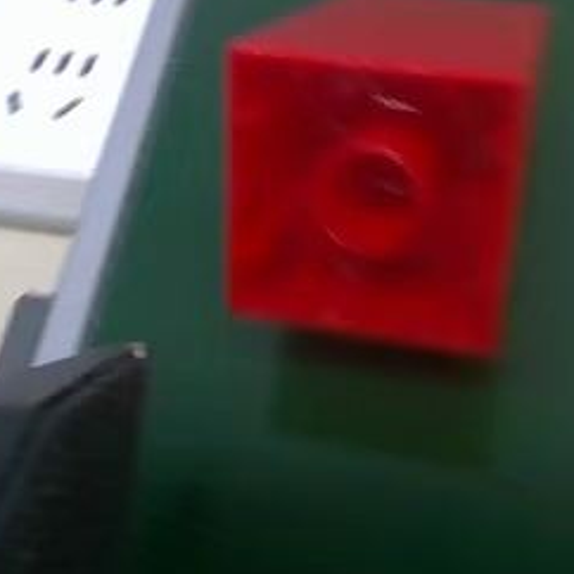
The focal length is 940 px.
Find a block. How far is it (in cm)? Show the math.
Position in the image: (380, 103)
Edge pixels: (229, 140), (520, 183)
Size in pixels = √((520 − 229)² + (183 − 140)²) = 294 px
True size ≈ 3.4 cm
Depth = focal length × true size ÷ size in pixels = 940 × 3.4 ÷ 294 = 10.9 cm
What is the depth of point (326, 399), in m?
0.12
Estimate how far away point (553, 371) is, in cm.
12.1
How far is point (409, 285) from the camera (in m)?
0.11
